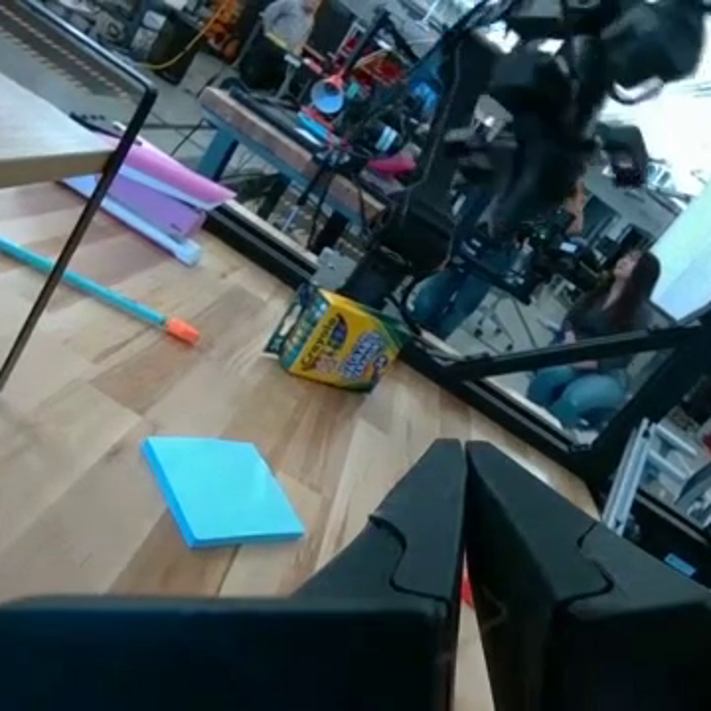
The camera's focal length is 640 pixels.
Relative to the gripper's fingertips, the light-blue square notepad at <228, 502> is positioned 4.6 in to the left, 5.6 in down and 8.5 in forward.
